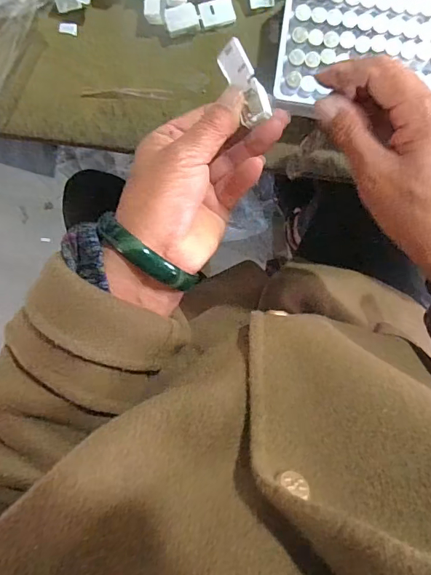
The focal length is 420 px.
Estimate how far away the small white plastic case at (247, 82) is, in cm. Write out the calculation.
Opposite edges: (228, 41), (260, 122)
True span ≈ 5.6 cm
Span in pixels = √((260 - 228)² + (122 - 41)²) = 87 px
Depth = focal length × true span / span in pixels = 420 × 5.6 / 87 = 27.0 cm
